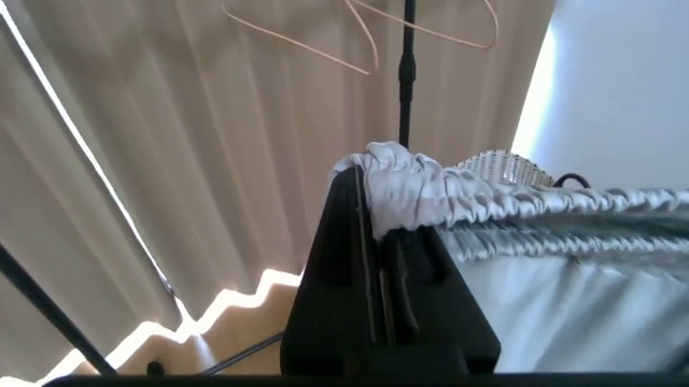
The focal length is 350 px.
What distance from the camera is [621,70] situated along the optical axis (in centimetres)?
105.2

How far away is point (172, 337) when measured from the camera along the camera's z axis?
1117 mm

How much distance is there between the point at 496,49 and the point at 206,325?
51.54 inches

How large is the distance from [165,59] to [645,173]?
54.10 inches

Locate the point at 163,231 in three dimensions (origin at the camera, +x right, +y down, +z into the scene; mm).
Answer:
(-481, 103, 942)

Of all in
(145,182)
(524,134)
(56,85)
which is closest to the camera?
(56,85)

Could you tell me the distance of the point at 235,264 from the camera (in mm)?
1110

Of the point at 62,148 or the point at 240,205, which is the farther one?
the point at 240,205

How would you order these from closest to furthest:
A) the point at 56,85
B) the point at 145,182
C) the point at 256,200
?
the point at 56,85 < the point at 145,182 < the point at 256,200

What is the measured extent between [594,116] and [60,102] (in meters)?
1.47

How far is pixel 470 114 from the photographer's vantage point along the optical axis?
1.23 metres

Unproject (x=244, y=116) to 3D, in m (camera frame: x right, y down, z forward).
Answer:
(-0.242, -0.192, 0.875)

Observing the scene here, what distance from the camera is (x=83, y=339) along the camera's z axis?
65.1 cm

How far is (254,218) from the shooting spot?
106.9cm

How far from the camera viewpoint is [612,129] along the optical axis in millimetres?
1128

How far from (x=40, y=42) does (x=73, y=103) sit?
11.3 cm

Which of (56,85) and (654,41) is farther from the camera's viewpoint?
(654,41)

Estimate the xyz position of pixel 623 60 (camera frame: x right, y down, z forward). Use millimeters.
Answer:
(845, -398, 1042)

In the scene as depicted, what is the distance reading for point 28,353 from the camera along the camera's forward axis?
0.96 m

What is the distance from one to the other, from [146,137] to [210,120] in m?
0.15

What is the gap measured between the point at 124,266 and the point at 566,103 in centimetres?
150.0

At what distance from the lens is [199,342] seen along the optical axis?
110.9 cm

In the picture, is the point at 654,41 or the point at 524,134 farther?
the point at 524,134
